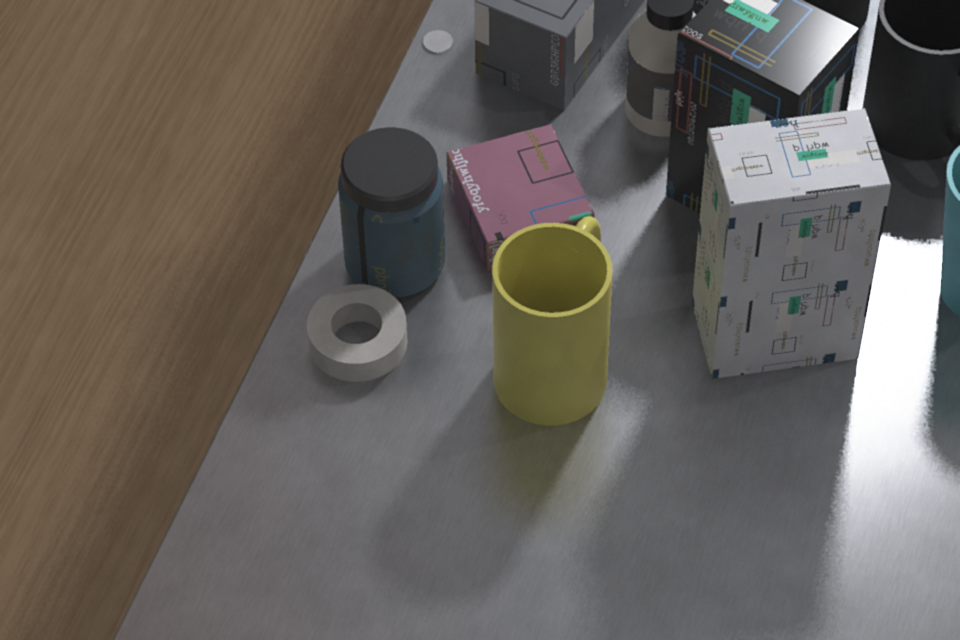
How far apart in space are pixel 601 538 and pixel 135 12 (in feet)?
4.799

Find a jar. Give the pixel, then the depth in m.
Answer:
(392, 211), 1.546 m

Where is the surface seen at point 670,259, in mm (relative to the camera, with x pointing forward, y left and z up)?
(1634, -122, 39)

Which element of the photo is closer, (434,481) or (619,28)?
(434,481)

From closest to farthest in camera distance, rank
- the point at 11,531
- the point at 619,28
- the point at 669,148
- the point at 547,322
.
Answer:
the point at 547,322 → the point at 669,148 → the point at 619,28 → the point at 11,531

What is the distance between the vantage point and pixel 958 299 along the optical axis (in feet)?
5.221

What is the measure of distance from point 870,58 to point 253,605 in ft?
1.786

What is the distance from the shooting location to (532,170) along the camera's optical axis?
1.641 metres

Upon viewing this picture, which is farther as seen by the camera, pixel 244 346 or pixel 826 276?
pixel 244 346

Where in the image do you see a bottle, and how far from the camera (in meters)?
(654, 64), 1.643 meters

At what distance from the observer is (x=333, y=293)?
5.236ft

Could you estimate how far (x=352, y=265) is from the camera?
160.5 cm

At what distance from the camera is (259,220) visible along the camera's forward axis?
2636 millimetres

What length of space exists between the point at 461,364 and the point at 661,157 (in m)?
0.214

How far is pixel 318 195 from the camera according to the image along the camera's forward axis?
8.712ft

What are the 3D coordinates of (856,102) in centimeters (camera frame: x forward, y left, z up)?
(171.3, -25.3, 14.6)

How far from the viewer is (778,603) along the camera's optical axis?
1.480 metres

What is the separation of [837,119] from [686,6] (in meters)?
0.184

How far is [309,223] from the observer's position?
2.633m
